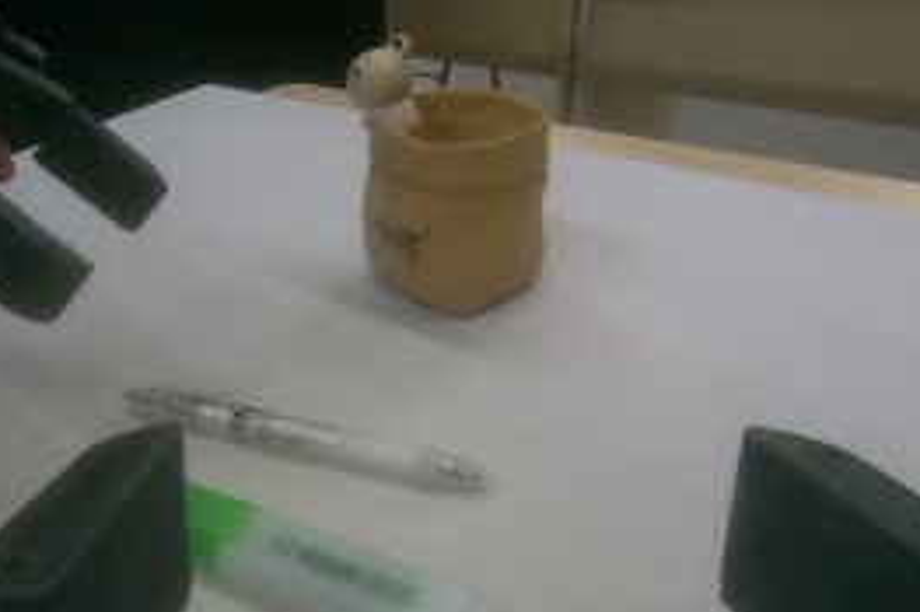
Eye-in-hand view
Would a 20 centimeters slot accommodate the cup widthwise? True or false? True
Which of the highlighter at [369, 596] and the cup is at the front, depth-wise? The highlighter
